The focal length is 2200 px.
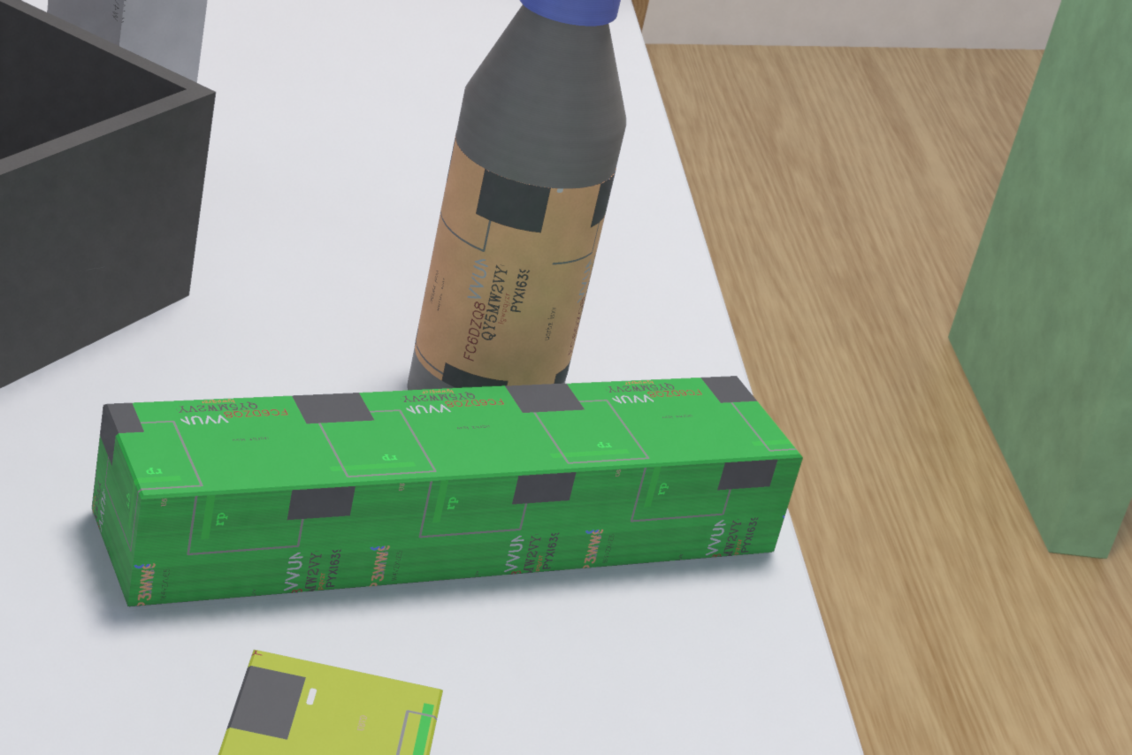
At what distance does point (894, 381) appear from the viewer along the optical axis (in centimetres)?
275.0

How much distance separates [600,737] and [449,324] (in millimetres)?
156

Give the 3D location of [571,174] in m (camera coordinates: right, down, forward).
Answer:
(0.002, -0.060, 0.651)

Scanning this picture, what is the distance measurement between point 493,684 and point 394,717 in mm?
85

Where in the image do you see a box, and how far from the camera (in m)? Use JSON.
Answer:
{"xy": [433, 484], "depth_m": 0.605}

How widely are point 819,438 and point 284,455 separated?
2029mm

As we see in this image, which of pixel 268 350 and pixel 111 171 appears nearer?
pixel 111 171

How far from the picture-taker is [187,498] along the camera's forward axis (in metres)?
0.57

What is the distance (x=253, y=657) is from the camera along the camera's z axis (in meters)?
0.52

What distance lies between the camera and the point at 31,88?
0.73 metres

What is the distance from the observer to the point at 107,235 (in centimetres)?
67.8

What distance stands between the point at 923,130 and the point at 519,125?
2.91 m

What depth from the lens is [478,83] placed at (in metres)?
0.65

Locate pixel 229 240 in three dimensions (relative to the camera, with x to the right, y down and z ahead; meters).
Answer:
(-0.118, -0.048, 0.772)

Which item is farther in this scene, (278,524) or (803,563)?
(803,563)

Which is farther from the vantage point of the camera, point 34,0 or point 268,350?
point 34,0

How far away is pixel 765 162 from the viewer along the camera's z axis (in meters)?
3.25

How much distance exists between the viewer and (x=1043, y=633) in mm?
2340
